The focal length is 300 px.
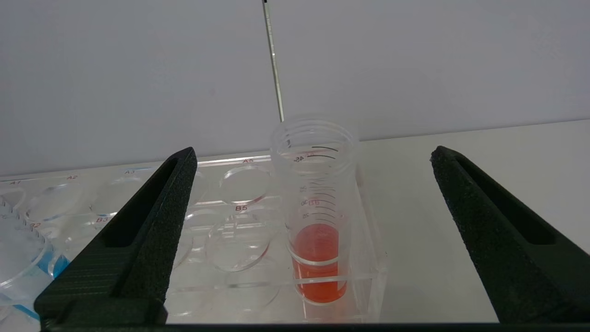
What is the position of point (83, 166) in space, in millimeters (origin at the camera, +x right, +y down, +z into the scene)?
(-232, 3, 327)

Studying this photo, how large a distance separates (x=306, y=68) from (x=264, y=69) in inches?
1.43

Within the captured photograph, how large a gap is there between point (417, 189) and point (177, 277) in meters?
0.21

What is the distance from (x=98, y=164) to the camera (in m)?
0.33

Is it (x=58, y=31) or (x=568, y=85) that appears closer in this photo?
(x=58, y=31)

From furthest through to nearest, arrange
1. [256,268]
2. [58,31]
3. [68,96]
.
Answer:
[68,96] → [58,31] → [256,268]

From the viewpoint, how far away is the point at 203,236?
23.2 cm

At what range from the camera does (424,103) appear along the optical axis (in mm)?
281

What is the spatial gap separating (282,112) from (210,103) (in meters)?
0.07

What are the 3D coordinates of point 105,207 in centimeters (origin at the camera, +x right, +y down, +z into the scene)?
(-17.9, 4.2, 28.4)

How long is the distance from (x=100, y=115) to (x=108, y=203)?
85mm

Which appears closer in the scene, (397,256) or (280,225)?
(397,256)

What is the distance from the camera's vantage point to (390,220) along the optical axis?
0.775ft

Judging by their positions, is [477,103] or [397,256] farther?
[477,103]

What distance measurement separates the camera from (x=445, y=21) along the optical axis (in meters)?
0.23

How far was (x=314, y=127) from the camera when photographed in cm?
29.4

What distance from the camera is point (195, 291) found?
0.20 meters

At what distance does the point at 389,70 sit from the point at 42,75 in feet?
0.99

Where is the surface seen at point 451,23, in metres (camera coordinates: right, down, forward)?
(0.125, -0.110, 0.232)

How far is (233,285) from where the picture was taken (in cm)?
19.9

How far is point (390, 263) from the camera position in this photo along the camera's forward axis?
20.8 centimetres

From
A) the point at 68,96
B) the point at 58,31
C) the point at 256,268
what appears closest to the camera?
the point at 256,268

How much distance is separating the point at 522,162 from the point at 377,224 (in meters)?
0.16
